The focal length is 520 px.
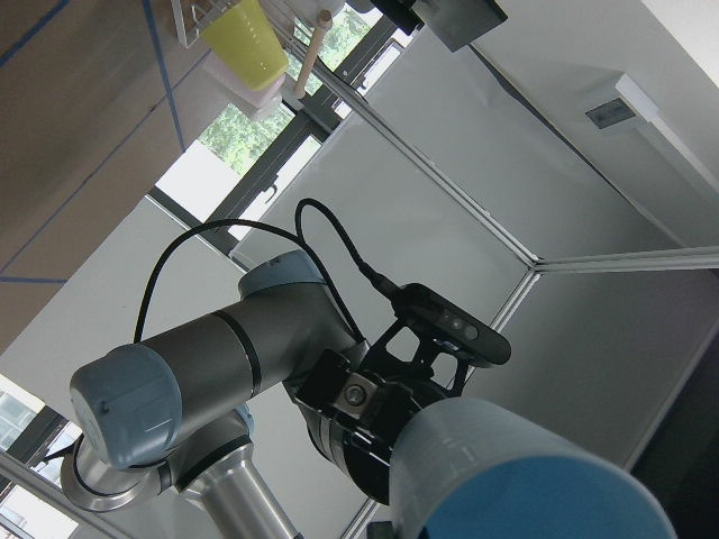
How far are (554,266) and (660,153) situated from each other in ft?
5.544

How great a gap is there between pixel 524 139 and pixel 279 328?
2829mm

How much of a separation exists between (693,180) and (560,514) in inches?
115.47

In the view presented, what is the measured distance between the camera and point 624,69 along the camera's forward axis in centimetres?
235.2

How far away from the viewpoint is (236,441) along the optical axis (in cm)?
65.4

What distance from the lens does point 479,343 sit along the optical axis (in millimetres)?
358

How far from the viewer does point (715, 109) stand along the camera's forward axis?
2.214 m

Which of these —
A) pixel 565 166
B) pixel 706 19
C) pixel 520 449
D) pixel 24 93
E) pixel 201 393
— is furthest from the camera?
pixel 565 166

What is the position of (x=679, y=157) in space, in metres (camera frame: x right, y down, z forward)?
(1.544, -0.556, 2.520)

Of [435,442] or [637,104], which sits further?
[637,104]

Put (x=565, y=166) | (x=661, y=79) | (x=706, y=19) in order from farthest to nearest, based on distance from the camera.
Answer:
(x=565, y=166)
(x=661, y=79)
(x=706, y=19)

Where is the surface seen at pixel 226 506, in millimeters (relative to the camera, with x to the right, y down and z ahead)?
(-157, 276, 614)

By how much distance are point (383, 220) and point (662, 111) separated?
139.4 cm

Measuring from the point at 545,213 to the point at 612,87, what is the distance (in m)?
0.781

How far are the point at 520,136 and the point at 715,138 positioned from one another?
0.941 meters

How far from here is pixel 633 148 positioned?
2722mm

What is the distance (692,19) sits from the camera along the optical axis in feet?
6.797

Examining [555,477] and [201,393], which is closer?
[555,477]

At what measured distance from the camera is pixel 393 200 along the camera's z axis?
8.968 ft

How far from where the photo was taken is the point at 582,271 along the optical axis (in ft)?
4.103

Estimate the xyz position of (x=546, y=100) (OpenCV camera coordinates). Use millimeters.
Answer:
(1025, -947, 2871)

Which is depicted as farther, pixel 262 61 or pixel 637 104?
pixel 637 104

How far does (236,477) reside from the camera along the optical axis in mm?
629
